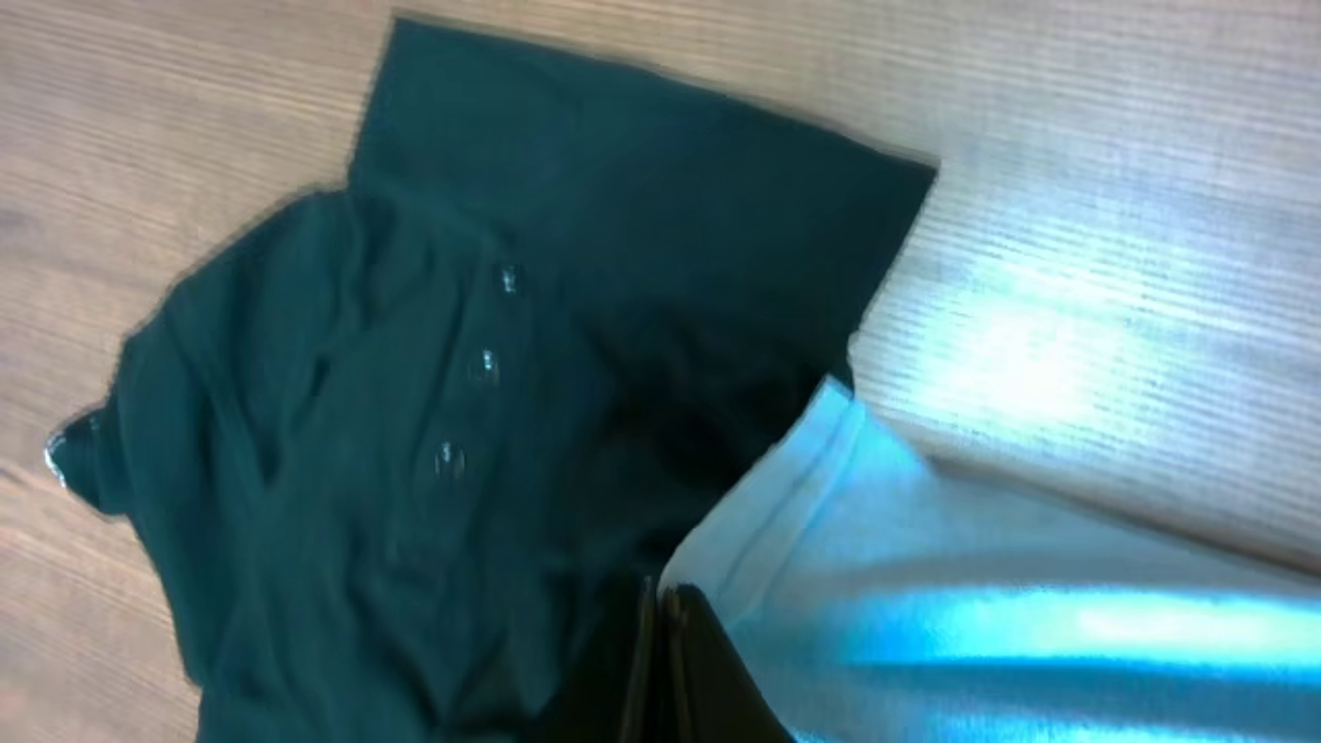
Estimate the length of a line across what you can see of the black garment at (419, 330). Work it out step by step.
True size ~ 20.2 cm
Edge pixels: (280, 211), (673, 546)
Size in the image = sqrt((673 - 280)**2 + (546 - 211)**2) = 516 px
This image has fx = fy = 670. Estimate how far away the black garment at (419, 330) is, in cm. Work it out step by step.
Depth = focal length * true size / size in the image = 670 * 20.2 / 516 = 26.2 cm
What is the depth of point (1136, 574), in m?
0.216
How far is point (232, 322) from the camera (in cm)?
26.7
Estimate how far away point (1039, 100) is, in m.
0.212
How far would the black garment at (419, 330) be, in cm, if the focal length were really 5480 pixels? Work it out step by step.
Depth = focal length * true size / size in the image = 5480 * 20.2 / 516 = 214.5 cm
